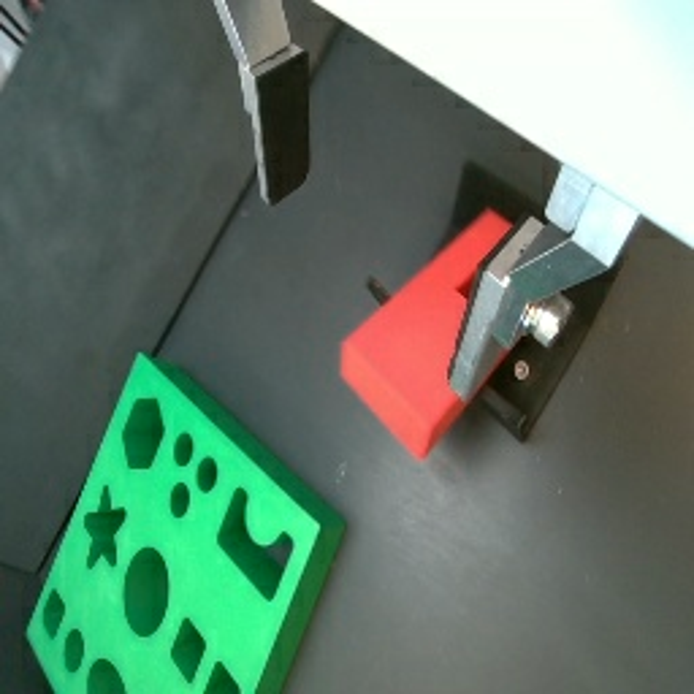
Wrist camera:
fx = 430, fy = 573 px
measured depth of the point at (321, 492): 14.1 inches
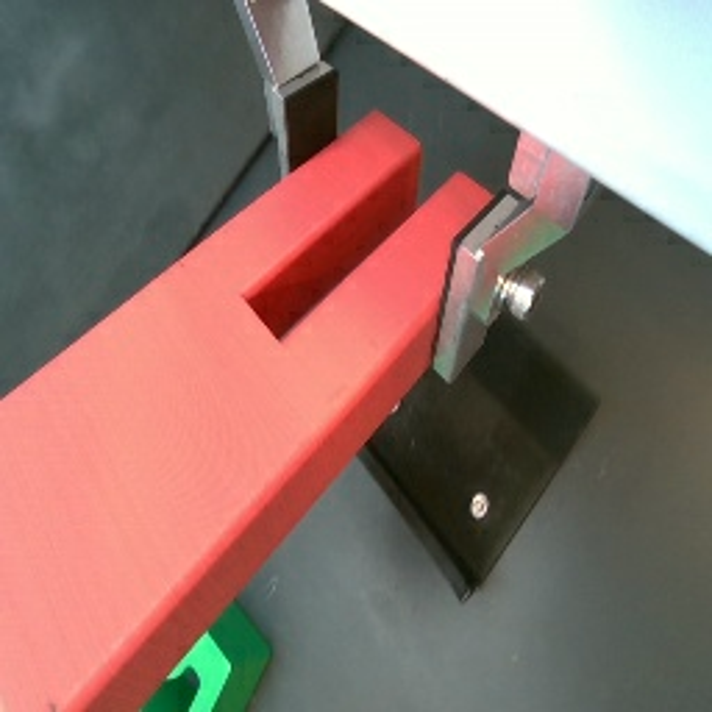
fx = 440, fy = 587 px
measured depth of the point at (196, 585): 3.7 inches
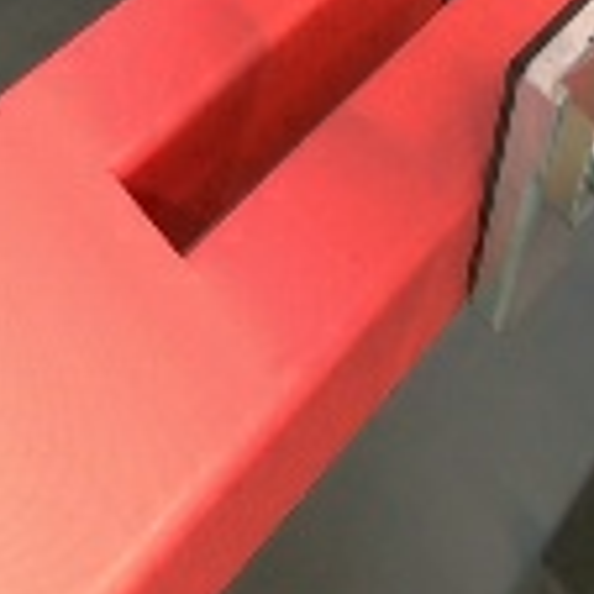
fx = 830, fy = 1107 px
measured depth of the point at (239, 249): 4.7 inches
